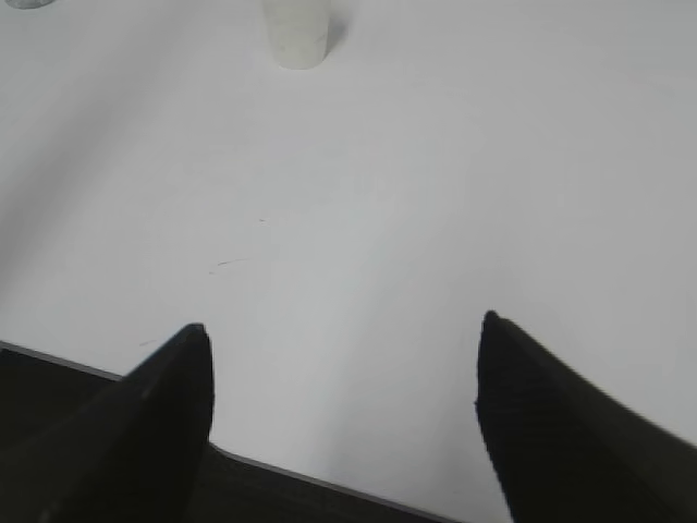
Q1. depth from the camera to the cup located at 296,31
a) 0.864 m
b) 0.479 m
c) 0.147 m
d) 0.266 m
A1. b)

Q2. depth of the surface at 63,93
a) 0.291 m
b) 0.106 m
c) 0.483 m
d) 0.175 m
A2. c)

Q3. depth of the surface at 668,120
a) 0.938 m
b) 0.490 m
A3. b)

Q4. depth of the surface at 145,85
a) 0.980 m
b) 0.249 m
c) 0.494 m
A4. c)

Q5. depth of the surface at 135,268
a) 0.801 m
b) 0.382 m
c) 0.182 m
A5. b)

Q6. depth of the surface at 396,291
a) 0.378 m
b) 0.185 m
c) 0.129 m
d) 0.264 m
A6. a)

